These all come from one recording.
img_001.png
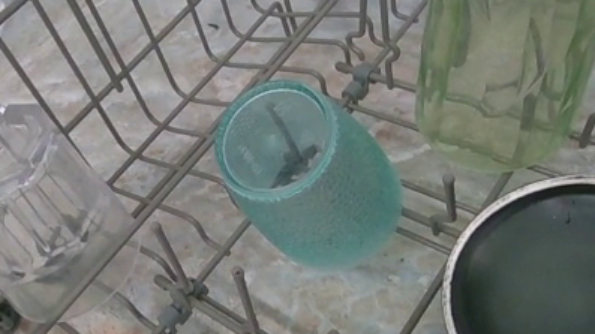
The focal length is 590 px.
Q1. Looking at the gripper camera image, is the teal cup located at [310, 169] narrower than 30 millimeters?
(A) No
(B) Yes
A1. A

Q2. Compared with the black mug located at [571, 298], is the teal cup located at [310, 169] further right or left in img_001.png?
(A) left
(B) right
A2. A

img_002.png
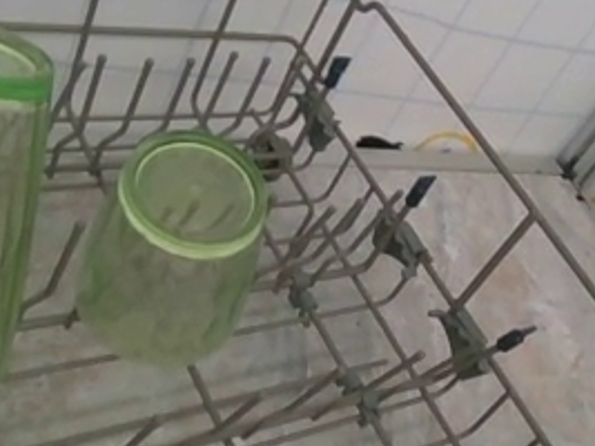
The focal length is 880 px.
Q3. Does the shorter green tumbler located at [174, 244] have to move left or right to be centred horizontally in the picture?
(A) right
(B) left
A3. A

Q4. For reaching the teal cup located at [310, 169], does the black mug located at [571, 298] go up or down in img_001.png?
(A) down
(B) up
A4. B

